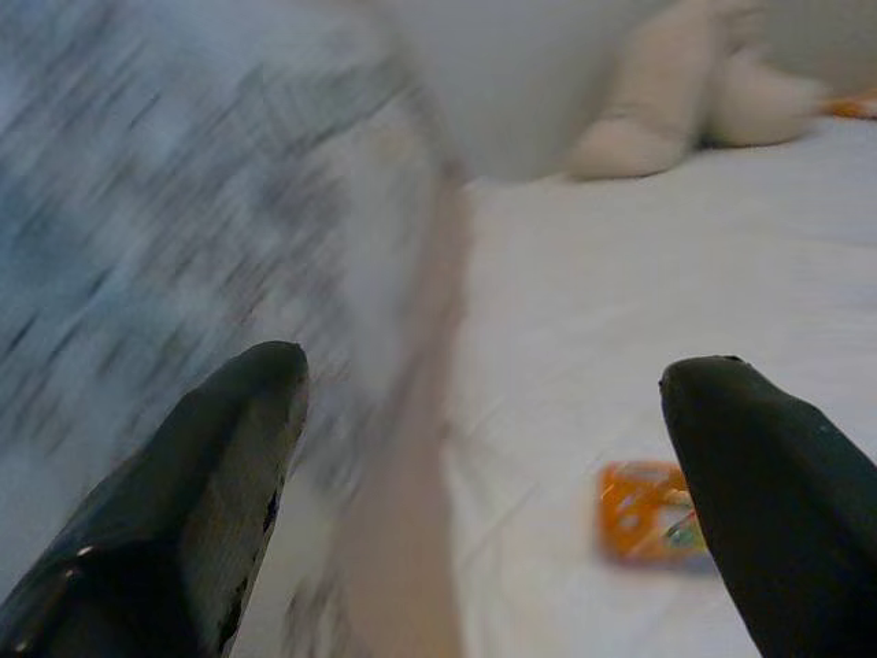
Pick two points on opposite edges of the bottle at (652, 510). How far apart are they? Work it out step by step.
Actual size ≈ 6.0 cm
Endpoints: (652, 461), (652, 565)
Apparent size = 565 - 461 = 104 px
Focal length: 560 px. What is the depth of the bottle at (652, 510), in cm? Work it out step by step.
Depth = focal length × actual size / apparent size = 560 × 6.0 / 104 = 32.3 cm
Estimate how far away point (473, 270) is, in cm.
79.9
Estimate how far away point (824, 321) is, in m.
0.51
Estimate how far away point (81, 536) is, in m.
0.06
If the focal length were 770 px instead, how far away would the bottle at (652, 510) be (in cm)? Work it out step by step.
Depth = focal length × actual size / apparent size = 770 × 6.0 / 104 = 44.4 cm
